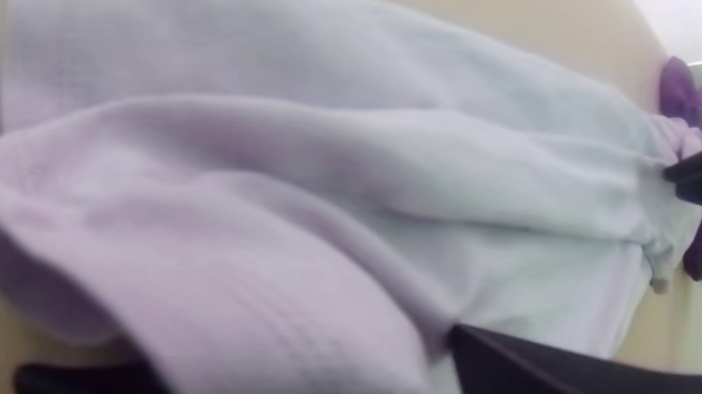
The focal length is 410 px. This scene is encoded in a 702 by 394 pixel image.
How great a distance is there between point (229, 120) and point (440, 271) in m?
0.073

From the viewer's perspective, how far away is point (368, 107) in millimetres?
113

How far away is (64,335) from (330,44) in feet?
0.313

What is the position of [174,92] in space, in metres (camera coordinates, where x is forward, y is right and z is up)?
(0.084, -0.040, 0.024)

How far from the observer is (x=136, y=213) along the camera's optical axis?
7.2 centimetres

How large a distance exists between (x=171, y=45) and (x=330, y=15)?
0.045 m

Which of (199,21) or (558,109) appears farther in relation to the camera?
(558,109)

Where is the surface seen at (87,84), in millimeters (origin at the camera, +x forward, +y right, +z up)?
(73, -58, 25)

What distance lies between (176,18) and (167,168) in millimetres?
36

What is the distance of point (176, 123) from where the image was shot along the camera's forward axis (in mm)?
82

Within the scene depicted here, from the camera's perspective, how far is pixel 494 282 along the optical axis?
13.2cm

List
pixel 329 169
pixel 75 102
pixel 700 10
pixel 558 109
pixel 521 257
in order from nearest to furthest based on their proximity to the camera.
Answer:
pixel 75 102 < pixel 329 169 < pixel 521 257 < pixel 558 109 < pixel 700 10

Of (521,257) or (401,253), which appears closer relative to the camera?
(401,253)

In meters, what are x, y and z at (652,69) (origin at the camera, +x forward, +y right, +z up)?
(0.374, 0.354, 0.163)

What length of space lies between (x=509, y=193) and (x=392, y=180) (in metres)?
0.049

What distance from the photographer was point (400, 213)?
111 mm

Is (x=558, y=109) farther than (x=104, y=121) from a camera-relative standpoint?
Yes

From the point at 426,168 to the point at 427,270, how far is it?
0.029 meters

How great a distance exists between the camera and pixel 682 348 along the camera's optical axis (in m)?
0.515

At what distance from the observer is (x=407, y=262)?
111mm

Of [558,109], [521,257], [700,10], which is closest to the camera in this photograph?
[521,257]

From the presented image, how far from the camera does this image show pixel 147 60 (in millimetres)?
81

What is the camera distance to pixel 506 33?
0.157 m
